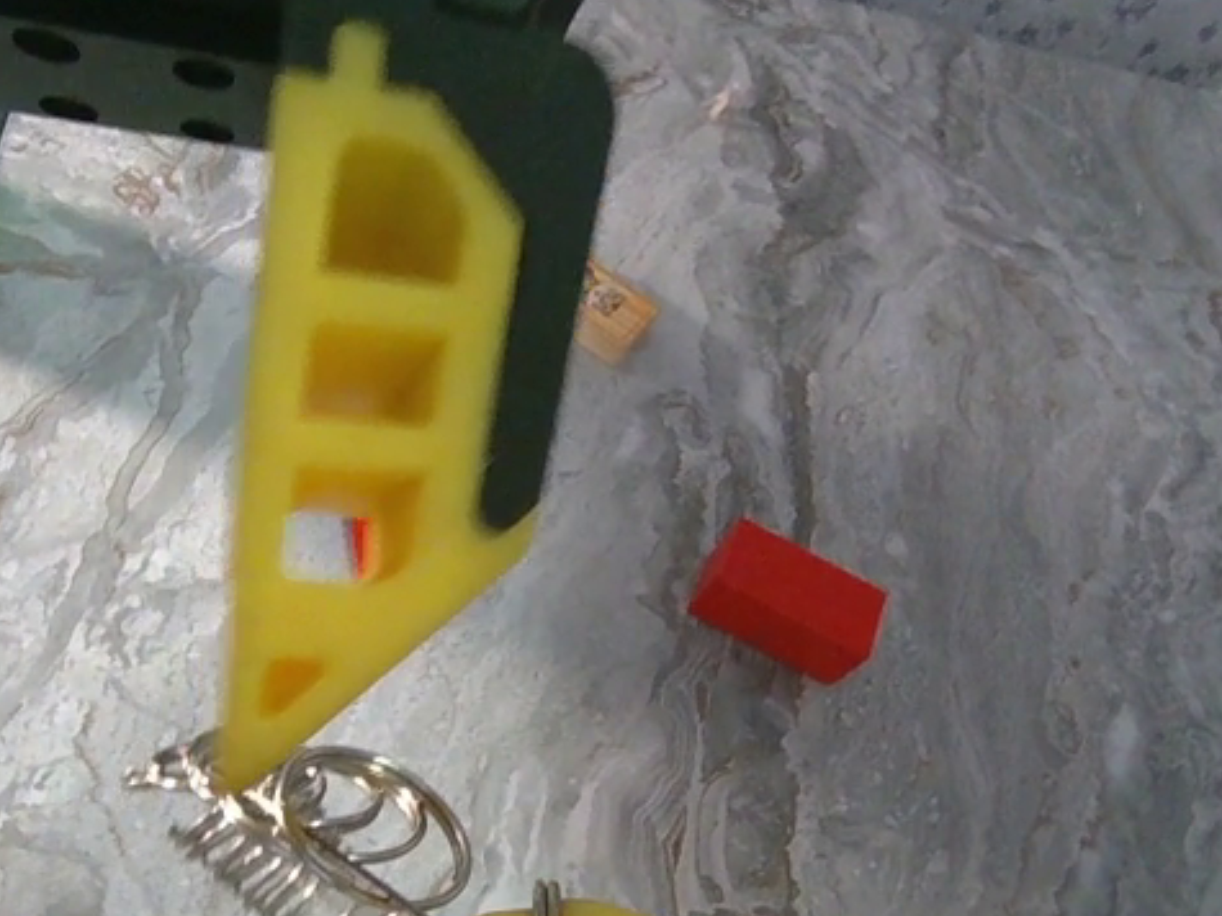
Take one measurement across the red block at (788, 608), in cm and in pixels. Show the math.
Real size: about 4.0 cm
Opposite edges: (765, 653), (818, 553)
Size in pixels = sqrt((818 - 765)^2 + (653 - 553)^2) = 113 px
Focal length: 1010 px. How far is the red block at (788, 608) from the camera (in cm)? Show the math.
Distance from the camera = focal length * real size / size in pixels = 1010 * 4.0 / 113 = 35.8 cm
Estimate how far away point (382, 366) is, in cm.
8.4
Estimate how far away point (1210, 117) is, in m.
0.61
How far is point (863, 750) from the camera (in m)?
0.36
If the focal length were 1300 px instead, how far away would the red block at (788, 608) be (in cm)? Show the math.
Distance from the camera = focal length * real size / size in pixels = 1300 * 4.0 / 113 = 46.0 cm
